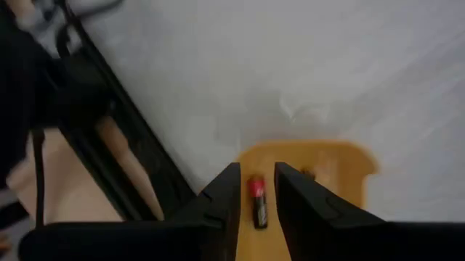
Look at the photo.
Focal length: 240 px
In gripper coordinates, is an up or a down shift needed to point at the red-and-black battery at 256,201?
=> Down
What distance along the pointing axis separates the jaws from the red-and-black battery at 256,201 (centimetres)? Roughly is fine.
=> 8 cm
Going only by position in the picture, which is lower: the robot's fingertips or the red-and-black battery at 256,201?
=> The red-and-black battery at 256,201
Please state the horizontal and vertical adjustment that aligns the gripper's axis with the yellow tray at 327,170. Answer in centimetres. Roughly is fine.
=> 8 cm right / 5 cm down
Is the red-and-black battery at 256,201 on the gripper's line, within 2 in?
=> Nope
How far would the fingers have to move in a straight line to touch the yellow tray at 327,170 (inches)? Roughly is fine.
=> 5 in
